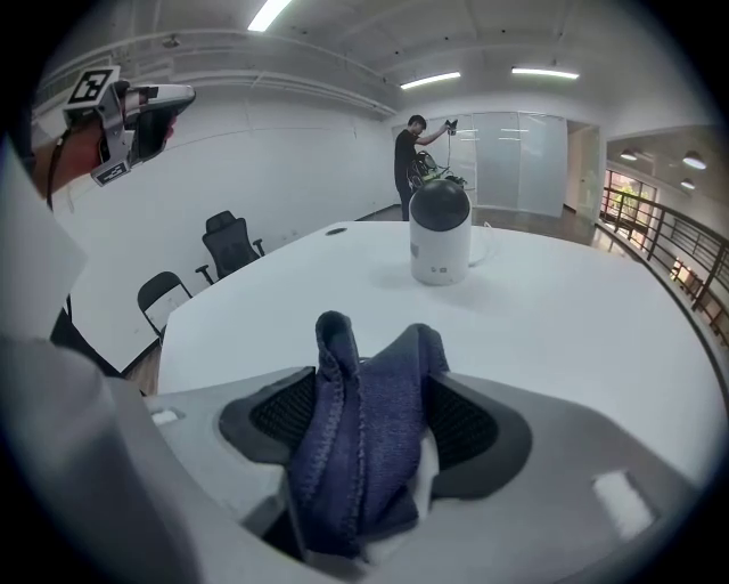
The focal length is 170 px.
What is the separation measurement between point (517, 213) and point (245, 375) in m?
4.412

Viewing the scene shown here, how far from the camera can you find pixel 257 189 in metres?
1.917

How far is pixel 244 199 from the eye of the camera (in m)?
1.814

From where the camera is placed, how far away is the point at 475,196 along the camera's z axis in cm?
330.5

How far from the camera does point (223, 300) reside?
0.856 ft

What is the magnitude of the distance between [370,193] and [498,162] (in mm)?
2887

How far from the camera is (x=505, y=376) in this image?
98mm

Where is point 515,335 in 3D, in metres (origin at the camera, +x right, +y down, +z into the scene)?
(0.123, 0.040, 0.122)

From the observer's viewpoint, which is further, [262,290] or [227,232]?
[227,232]

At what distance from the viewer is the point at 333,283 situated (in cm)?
24.6

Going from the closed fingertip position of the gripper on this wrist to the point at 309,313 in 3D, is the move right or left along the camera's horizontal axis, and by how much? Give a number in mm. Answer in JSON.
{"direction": "left", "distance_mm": 69}

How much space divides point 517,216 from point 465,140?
1935mm

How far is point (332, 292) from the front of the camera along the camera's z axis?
0.226m

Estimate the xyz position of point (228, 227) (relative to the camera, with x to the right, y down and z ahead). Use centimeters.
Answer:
(-146.0, -62.3, 138.6)

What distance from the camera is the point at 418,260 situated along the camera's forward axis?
198mm

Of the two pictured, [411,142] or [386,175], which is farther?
[386,175]

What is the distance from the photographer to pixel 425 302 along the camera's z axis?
180 millimetres

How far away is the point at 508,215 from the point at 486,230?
3.712 metres

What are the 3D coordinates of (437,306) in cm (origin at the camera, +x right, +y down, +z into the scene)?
(6.8, 1.8, 17.2)

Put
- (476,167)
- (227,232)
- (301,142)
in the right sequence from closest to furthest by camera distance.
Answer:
(227,232) → (301,142) → (476,167)

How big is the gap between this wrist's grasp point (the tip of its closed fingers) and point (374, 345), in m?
0.040

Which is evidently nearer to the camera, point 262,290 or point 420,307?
point 420,307

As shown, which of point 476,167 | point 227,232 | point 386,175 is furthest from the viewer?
point 386,175

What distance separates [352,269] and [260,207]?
258.4 cm

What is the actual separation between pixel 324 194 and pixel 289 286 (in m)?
3.115

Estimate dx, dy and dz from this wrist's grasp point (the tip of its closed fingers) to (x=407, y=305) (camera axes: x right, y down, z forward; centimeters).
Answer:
(4.4, -3.6, 7.5)
